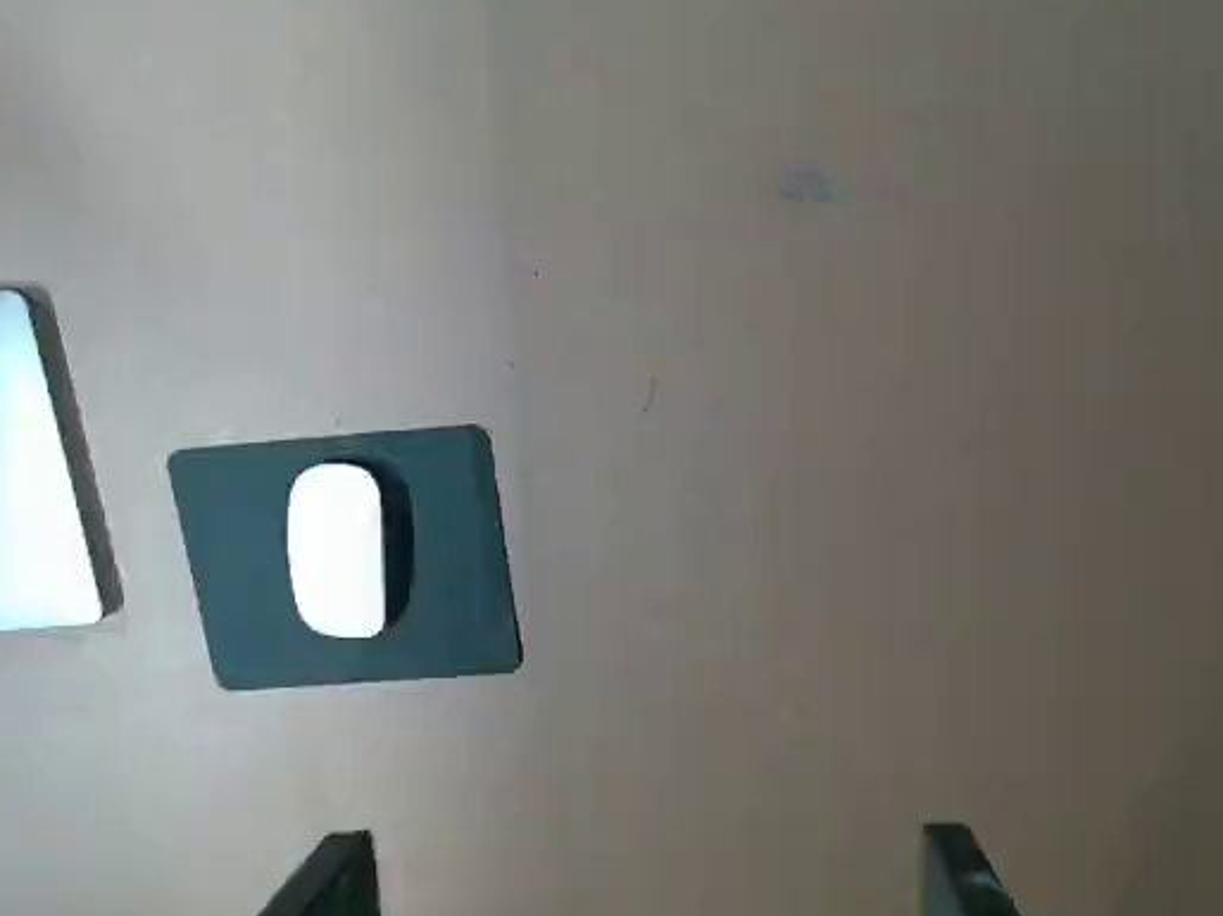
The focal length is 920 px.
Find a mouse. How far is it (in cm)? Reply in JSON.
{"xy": [336, 536], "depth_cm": 56.4}
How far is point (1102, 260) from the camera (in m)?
0.529
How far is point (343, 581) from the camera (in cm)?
57.0
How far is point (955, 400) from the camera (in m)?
0.550
